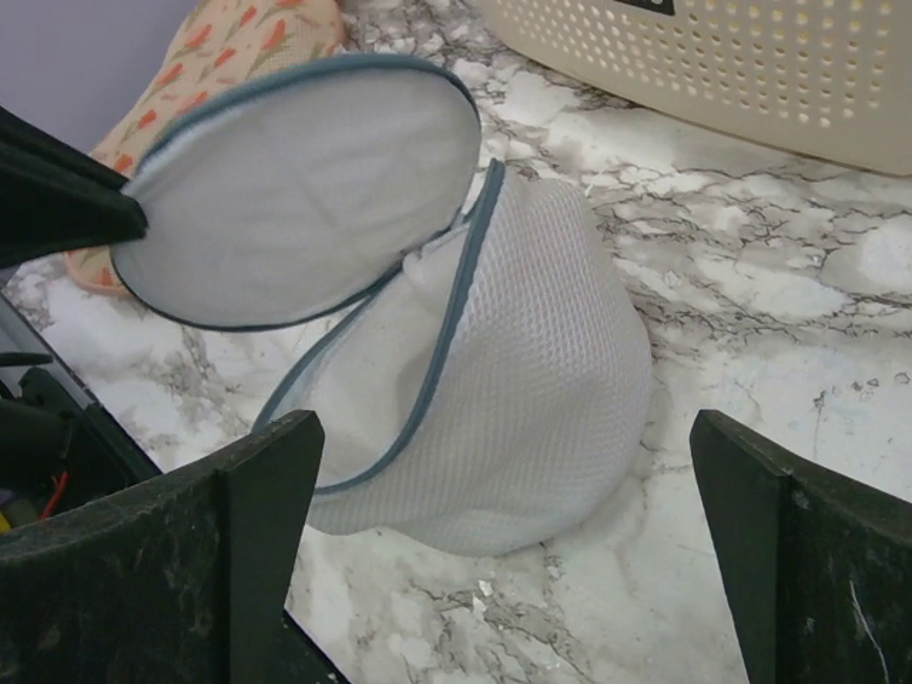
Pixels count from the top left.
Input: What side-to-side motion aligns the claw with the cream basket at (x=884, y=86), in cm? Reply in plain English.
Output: The arm's lateral step to align the jaws with the cream basket at (x=884, y=86) is 16 cm to the right.
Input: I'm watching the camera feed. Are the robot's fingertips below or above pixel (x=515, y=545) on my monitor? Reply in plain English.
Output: In the picture, the robot's fingertips are above pixel (x=515, y=545).
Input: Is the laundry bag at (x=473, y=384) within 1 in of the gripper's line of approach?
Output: Nope.
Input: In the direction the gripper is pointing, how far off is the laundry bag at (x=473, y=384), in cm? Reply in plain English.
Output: For the fingertips to be even with the laundry bag at (x=473, y=384), the arm must advance 6 cm.
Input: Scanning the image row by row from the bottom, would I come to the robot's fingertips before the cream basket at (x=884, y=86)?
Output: Yep.
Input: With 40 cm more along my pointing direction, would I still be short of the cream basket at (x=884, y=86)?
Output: Nope.
